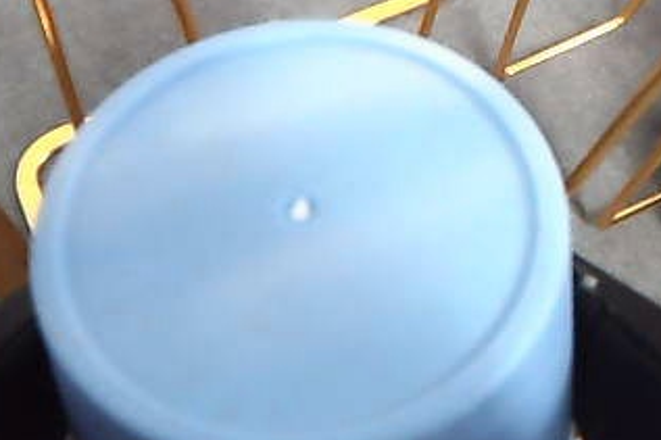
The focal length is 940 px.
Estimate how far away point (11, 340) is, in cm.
10.5
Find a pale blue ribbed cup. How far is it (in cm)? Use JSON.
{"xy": [301, 290], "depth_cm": 9.0}
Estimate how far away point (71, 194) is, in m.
0.10
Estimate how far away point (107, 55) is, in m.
0.28
